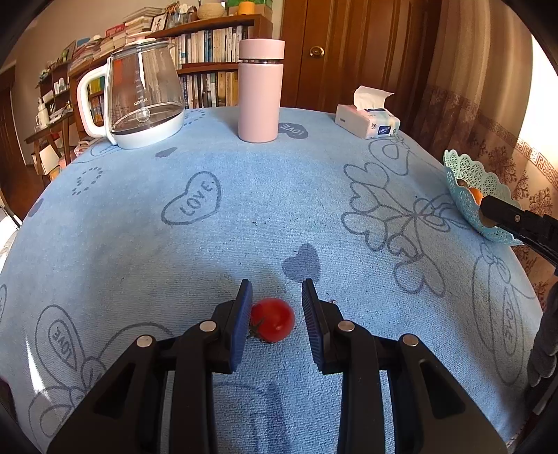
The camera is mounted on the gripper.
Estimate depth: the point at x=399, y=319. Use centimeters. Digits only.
13.5
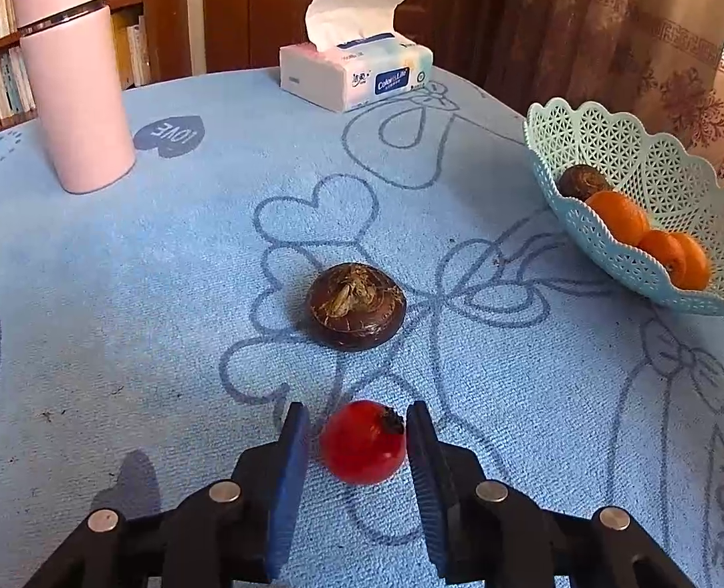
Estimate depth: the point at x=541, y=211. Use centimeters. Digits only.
26.1
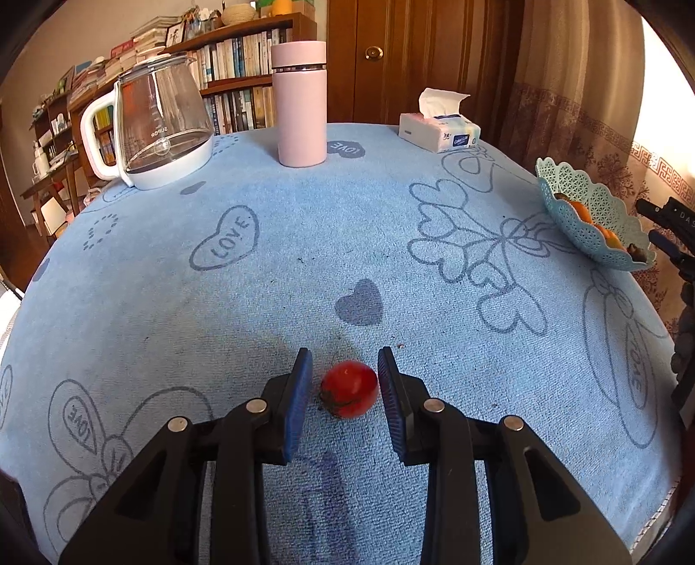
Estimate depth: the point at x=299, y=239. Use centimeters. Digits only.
20.9
